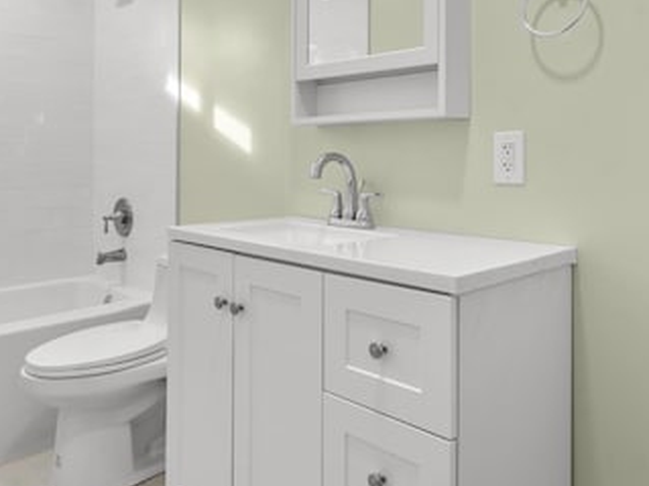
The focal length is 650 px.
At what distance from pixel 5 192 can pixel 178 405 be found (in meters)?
1.81

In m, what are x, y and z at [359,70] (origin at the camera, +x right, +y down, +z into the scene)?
(0.10, -0.49, 1.77)

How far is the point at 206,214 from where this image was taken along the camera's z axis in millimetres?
2642

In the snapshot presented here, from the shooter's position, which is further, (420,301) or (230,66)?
(230,66)

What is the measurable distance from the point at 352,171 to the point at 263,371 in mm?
651

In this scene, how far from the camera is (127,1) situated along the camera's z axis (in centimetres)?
301

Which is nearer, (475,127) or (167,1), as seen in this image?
(475,127)

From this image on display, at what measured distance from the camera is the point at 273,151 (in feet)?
7.57

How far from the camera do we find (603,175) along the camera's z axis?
4.66ft

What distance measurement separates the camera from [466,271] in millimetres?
1173

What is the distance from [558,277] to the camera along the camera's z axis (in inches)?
56.8

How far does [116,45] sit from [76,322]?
138 centimetres

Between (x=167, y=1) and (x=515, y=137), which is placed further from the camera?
(x=167, y=1)

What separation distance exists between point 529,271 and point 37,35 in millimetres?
2777

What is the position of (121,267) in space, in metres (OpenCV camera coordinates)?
(-1.01, 0.11, 3.22)

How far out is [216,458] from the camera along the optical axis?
1714 millimetres

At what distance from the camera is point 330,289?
4.44 feet

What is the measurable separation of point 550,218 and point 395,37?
62 cm

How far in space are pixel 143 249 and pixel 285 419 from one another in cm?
177

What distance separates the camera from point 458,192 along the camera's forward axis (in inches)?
67.0

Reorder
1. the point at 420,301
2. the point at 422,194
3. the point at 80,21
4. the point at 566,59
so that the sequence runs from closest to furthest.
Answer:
the point at 420,301 → the point at 566,59 → the point at 422,194 → the point at 80,21

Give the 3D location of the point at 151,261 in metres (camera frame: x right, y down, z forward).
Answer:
(-0.80, 0.07, 3.00)

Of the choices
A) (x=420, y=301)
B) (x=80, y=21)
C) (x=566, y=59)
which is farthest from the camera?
(x=80, y=21)
